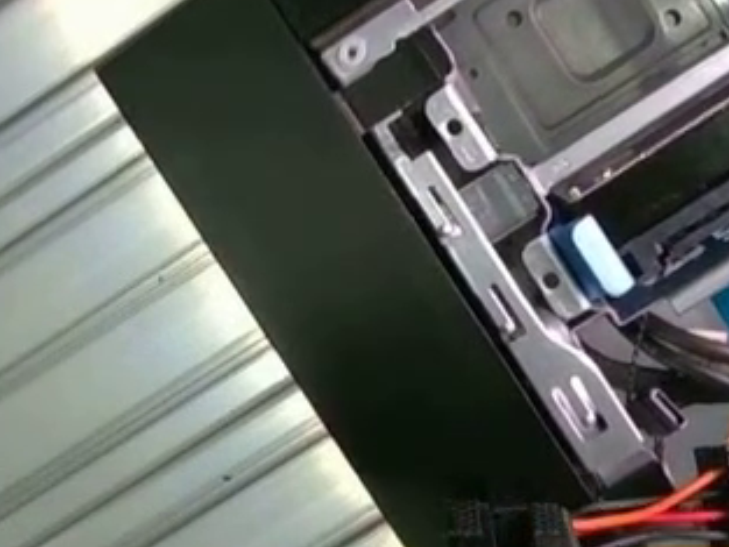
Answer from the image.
Q: Give the depth of the point at (234, 254) relative to the camera.
A: 17.4 centimeters
Q: Is the separation between the point at (541, 77) and the camera under 14 centimeters? Return a boolean.
A: false
Q: Tell me the distance from the camera to the point at (317, 296).
A: 17.3 centimeters
Q: depth of the point at (245, 271)
A: 17.4 centimeters
Q: How far does the point at (713, 233) lie from the point of view of this shot?
A: 18.5 centimeters
Q: The point at (315, 352) is how far from the camera?
A: 17.4 centimeters
